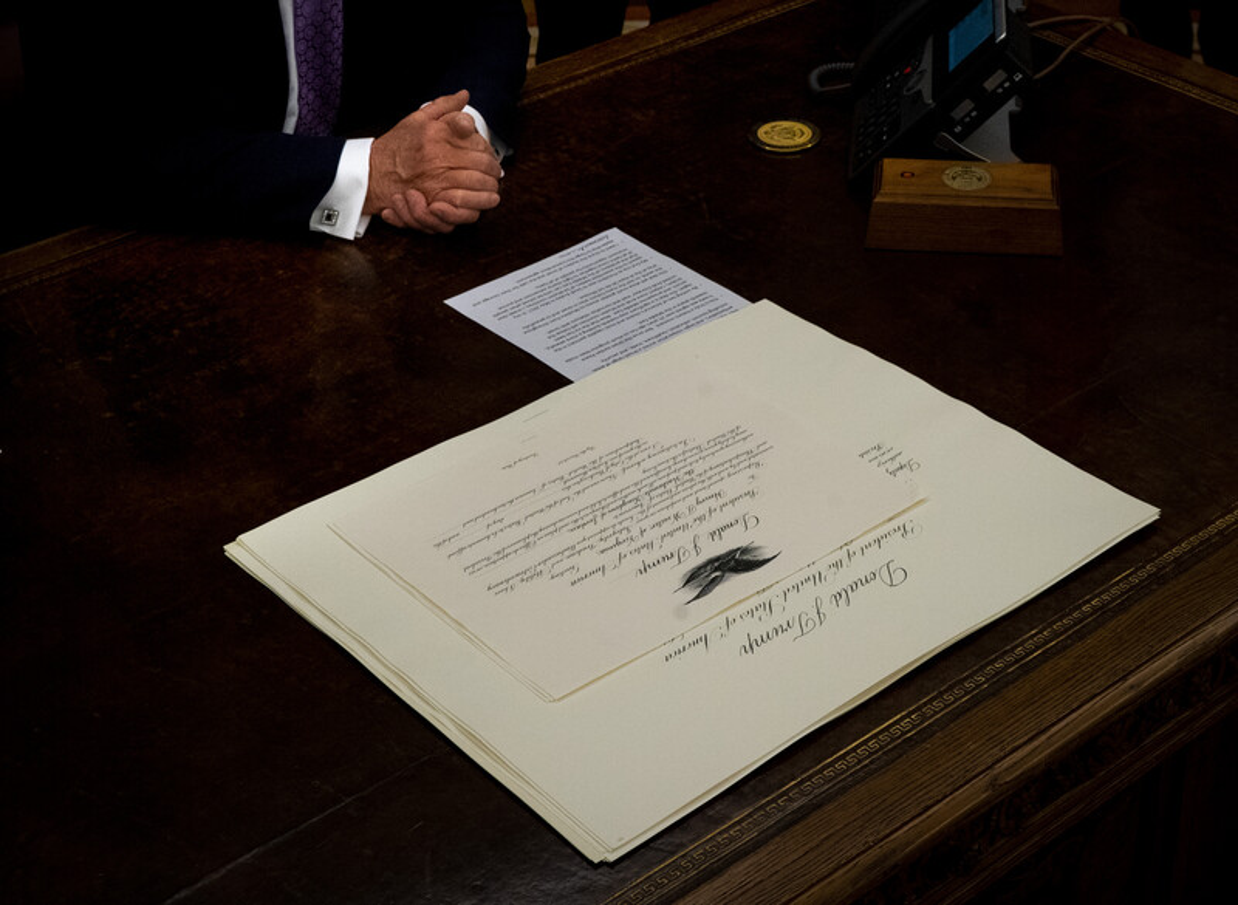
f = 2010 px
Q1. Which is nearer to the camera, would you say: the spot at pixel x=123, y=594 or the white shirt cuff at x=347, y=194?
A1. the spot at pixel x=123, y=594

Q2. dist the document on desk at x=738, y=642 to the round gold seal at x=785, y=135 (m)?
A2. roughly 0.78 m

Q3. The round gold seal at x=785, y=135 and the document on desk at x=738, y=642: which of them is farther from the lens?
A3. the round gold seal

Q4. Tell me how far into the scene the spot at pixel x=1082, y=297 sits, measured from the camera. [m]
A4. roughly 1.79 m

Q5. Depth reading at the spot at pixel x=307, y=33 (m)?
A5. roughly 2.28 m

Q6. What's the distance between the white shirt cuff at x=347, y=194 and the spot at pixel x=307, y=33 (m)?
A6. roughly 0.42 m

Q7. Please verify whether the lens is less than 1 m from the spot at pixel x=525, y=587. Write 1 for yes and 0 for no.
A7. 0

